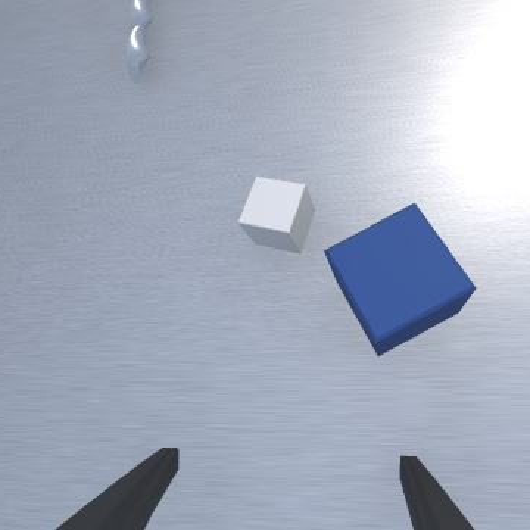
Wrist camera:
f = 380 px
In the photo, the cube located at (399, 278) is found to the right of the gripper.
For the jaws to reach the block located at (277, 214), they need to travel 0.6 cm to the left, 7.1 cm up and 2.7 cm forward.
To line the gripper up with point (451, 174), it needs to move 5.7 cm to the right.
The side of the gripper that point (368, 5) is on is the right.
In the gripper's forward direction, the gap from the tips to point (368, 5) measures 9.6 cm.
